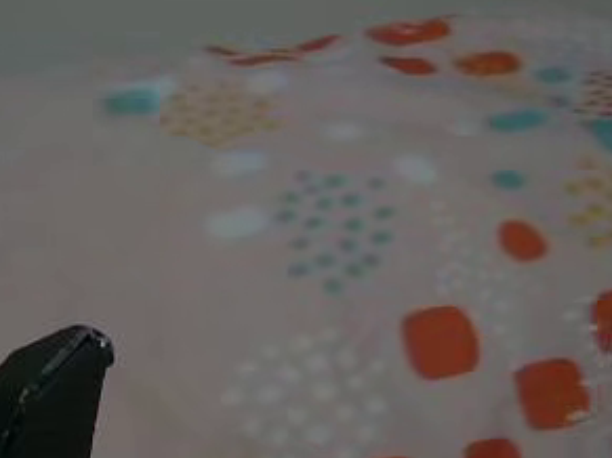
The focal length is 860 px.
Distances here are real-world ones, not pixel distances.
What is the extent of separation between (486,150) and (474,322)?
0.096 meters

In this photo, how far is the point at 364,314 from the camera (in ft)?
1.112

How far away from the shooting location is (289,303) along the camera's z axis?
341 millimetres

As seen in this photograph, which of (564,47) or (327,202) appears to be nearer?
(327,202)

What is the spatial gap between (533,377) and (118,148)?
0.213 metres

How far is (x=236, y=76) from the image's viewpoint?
1.506ft

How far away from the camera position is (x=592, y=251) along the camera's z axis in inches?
14.46

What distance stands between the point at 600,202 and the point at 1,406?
342 mm

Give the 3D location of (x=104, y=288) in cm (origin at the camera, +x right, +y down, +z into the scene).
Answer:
(-8.2, 2.5, 34.9)

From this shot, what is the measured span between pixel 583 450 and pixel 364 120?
0.601 feet

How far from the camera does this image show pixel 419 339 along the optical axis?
1.096ft

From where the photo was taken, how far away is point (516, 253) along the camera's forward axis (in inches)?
14.23

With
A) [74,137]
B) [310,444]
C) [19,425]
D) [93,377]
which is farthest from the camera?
[74,137]

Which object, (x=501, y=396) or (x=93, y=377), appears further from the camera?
(x=501, y=396)

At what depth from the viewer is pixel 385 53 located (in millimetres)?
490

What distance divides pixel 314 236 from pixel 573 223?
0.113 metres

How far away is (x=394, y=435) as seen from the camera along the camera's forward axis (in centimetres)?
31.3

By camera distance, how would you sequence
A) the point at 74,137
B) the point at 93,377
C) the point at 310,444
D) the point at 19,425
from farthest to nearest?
the point at 74,137 → the point at 310,444 → the point at 93,377 → the point at 19,425

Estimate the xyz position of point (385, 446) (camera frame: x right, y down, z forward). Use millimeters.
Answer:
(29, 79, 311)

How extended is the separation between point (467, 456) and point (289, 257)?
10.6 cm

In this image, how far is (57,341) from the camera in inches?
4.15

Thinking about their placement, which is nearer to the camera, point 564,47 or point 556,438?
point 556,438

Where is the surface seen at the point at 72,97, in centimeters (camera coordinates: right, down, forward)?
(-11.7, -6.5, 43.8)
